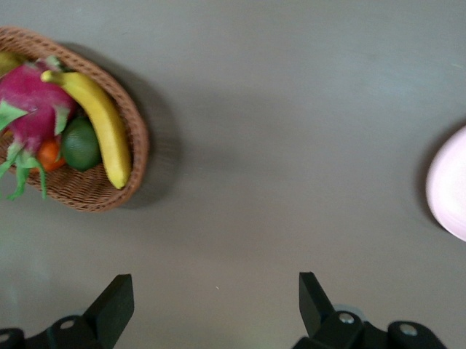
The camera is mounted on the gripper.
Shift needed to aim at the dragon fruit at (32, 105), excluding any forward motion?
1. right by 27.6 centimeters and down by 13.2 centimeters 2. left by 27.6 centimeters and down by 13.2 centimeters 3. right by 27.6 centimeters and up by 13.2 centimeters 4. left by 27.6 centimeters and up by 13.2 centimeters
4
tool tip to the avocado at (81, 144), distance please
1. 37.5 centimeters 2. 58.3 centimeters 3. 24.1 centimeters 4. 90.7 centimeters
1
Compute the depth of the dragon fruit at (32, 105) in camera coordinates.
1. 39.8 centimeters 2. 78.2 centimeters
1
